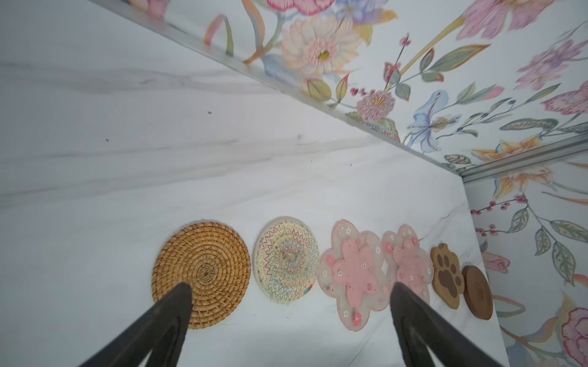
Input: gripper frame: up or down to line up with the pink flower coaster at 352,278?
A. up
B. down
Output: B.
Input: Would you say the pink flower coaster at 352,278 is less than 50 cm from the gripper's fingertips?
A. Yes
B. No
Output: A.
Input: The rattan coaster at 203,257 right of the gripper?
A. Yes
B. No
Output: B.
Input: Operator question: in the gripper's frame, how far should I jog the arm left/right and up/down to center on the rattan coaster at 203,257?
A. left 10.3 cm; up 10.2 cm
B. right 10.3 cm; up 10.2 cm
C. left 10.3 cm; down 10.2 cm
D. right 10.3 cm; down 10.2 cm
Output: C.
